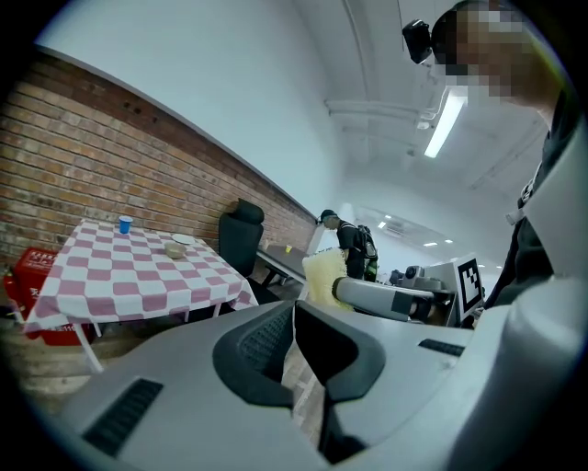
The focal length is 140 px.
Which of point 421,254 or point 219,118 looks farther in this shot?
point 421,254

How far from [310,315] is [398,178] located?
3.656 metres

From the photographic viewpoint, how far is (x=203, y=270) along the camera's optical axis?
61.2 centimetres

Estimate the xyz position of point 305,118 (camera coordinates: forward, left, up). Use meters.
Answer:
(1.272, -0.137, 1.283)

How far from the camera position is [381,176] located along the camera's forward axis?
2730 millimetres

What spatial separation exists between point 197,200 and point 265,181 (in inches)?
27.91

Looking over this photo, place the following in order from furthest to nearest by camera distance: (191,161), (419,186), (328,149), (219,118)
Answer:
1. (419,186)
2. (328,149)
3. (191,161)
4. (219,118)

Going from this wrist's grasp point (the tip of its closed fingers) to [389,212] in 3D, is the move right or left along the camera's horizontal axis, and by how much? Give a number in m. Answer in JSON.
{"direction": "right", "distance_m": 2.087}

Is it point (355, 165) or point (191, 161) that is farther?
point (355, 165)

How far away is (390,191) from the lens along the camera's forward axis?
2.647 meters

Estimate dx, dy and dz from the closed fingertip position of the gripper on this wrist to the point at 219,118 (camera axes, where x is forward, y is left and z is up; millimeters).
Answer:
(546, 467, 777)

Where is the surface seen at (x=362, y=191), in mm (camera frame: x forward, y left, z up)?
(2934, -1592, 980)

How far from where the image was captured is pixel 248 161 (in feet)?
3.228

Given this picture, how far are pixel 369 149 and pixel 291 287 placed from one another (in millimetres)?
3148

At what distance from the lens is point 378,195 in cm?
277.9

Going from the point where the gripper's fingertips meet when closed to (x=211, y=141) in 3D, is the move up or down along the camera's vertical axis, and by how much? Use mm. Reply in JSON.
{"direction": "up", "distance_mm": 679}

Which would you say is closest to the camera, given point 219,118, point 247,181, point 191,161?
point 219,118

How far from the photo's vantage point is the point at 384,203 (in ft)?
8.917

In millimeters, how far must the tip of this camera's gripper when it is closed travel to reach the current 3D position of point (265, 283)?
1433

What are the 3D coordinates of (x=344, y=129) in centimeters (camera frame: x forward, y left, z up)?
(210.2, -94.6, 192.0)

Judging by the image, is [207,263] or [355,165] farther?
[355,165]

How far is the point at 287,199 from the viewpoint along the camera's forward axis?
1.838 m

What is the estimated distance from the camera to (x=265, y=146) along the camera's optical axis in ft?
3.457

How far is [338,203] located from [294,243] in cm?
151.7

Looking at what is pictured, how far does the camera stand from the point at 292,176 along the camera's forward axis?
1.516 metres

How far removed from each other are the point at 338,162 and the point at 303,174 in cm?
131.9

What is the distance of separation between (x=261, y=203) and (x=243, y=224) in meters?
0.387
